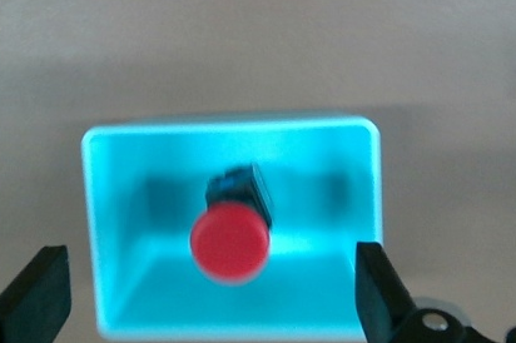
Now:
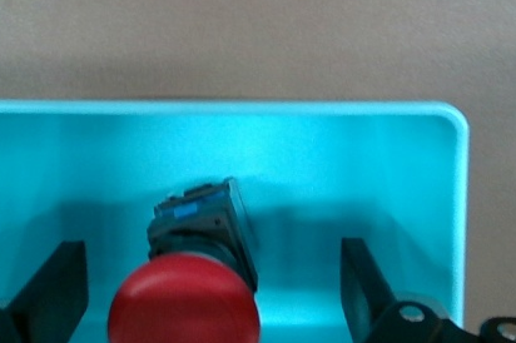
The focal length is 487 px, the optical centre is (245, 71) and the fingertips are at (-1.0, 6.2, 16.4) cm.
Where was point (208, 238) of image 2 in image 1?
[241, 198]
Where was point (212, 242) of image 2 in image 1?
[243, 199]
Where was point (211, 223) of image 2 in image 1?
[243, 190]
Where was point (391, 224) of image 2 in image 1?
[343, 186]
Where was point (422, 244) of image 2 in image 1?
[358, 194]
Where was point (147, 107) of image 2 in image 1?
[202, 127]
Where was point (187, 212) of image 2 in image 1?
[227, 185]
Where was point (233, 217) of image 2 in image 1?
[255, 186]
